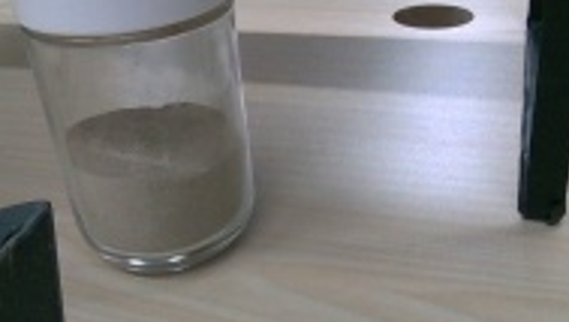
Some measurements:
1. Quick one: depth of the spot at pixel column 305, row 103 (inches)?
About 12.0 inches.
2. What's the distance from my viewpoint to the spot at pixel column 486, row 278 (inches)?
About 7.5 inches.
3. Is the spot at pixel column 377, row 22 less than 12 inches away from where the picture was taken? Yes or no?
No.
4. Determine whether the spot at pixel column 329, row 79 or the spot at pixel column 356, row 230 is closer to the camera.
The spot at pixel column 356, row 230.
